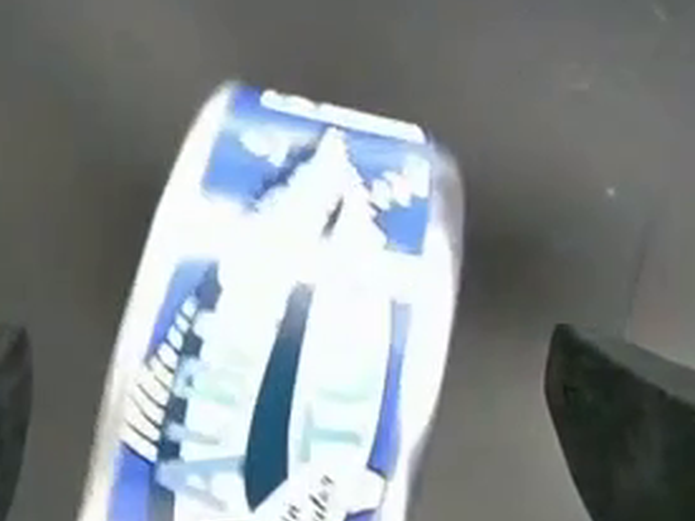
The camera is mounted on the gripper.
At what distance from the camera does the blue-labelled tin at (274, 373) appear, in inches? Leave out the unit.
3.3
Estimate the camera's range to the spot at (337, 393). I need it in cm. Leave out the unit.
8.3
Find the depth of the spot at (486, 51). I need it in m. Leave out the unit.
0.162
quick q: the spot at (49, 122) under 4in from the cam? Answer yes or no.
No
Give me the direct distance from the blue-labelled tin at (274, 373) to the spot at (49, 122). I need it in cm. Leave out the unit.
10.6
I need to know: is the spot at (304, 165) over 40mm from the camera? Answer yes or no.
Yes
